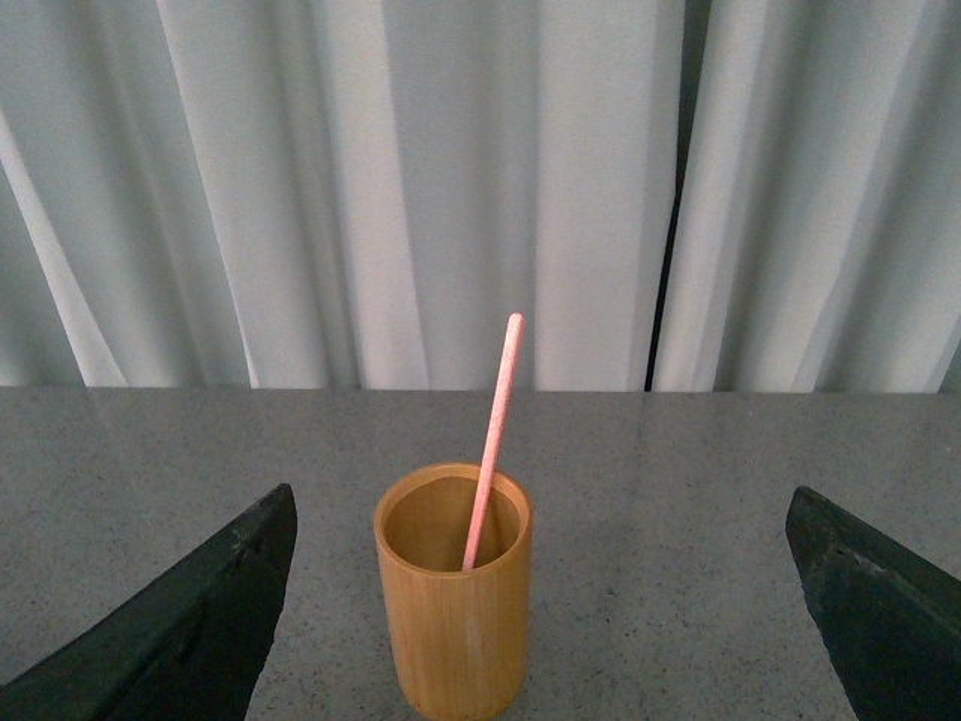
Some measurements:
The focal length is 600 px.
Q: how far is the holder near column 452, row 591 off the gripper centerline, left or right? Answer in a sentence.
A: The left/right displacement of the holder relative to the tool tip is 2.2 cm left.
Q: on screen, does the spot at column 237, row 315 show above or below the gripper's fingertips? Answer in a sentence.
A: In the picture, the spot at column 237, row 315 is above the gripper's fingertips.
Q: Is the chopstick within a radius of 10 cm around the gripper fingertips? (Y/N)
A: N
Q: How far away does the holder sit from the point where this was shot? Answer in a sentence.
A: The range from the camera to the holder is 27.8 cm.
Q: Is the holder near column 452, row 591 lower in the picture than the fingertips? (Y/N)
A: Y.
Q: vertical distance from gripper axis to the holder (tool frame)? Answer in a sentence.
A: In end-effector coordinates, the vertical delta from the gripper's pointing axis to the holder is 15.9 cm down.
